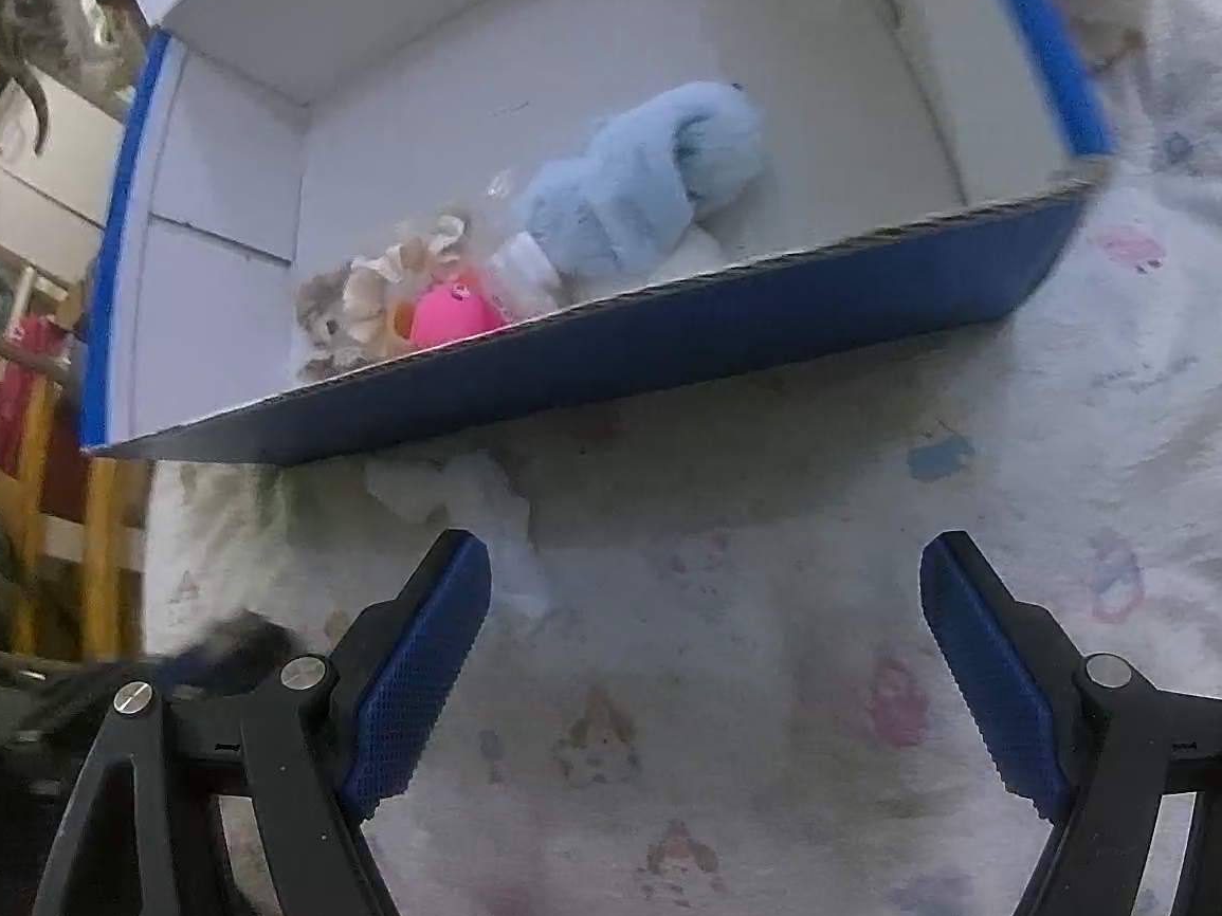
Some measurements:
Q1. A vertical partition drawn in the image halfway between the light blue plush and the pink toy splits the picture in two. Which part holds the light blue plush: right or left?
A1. right

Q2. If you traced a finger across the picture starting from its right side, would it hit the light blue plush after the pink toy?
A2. no

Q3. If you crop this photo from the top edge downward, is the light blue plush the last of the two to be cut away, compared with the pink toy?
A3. no

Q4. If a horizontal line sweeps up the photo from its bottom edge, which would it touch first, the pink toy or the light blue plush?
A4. the pink toy

